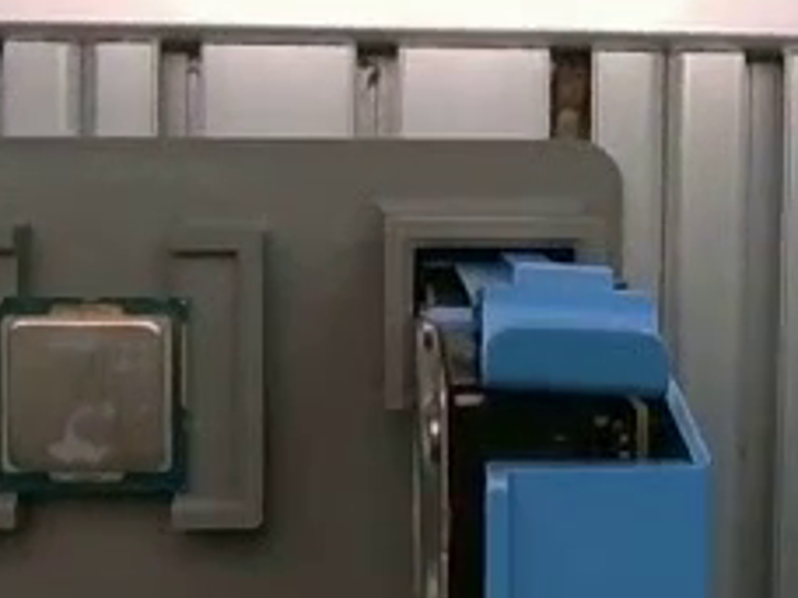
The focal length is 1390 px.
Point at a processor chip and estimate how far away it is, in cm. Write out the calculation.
Location: (89, 368)
Edge pixels: (91, 302), (91, 491)
Apparent size = 491 - 302 = 189 px
Physical size: about 3.6 cm
Depth = focal length * physical size / apparent size = 1390 * 3.6 / 189 = 26.5 cm
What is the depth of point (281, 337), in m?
0.274
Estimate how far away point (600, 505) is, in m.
0.126
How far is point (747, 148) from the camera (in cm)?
28.8
